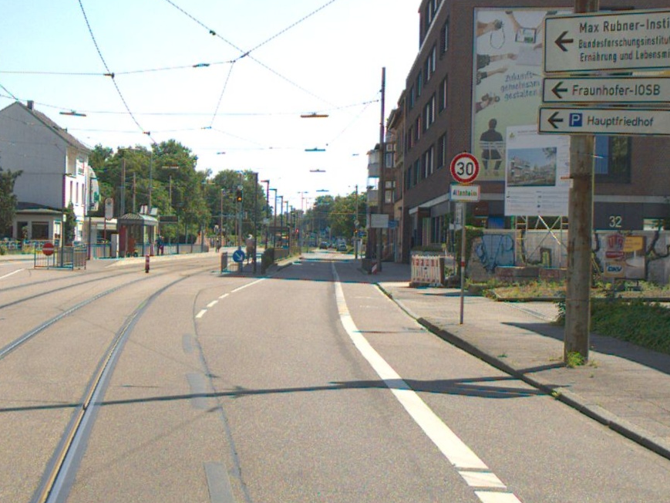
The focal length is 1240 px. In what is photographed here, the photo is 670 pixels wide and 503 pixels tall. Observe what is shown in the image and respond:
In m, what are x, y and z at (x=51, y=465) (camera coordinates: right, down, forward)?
(-1.92, 1.38, 8.33)

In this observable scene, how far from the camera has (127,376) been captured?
45.8 ft

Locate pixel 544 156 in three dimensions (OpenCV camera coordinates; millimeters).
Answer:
(7182, -3097, 43201)

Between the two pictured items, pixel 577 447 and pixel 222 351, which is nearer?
pixel 577 447

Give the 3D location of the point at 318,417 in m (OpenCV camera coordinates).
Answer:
(-0.14, 1.41, 11.15)

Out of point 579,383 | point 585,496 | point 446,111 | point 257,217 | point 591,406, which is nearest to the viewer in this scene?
point 585,496

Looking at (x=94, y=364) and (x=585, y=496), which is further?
(x=94, y=364)

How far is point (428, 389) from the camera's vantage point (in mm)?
13854

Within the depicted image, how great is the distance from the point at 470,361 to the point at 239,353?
10.8 feet

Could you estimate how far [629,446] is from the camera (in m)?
10.4

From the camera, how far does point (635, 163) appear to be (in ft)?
207

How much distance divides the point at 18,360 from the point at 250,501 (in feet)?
28.5

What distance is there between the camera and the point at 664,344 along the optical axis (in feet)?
63.4

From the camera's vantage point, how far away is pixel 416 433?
10.5m

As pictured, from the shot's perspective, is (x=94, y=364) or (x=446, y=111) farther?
(x=446, y=111)

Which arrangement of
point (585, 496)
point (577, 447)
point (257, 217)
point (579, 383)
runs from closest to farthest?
point (585, 496), point (577, 447), point (579, 383), point (257, 217)

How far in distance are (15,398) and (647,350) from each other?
10566mm

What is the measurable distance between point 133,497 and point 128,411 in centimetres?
377

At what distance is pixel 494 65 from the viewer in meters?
63.8

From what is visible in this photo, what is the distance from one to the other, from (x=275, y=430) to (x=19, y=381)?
404 centimetres

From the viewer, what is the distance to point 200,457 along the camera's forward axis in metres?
8.73

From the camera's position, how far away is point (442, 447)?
390 inches

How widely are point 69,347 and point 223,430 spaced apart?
764cm
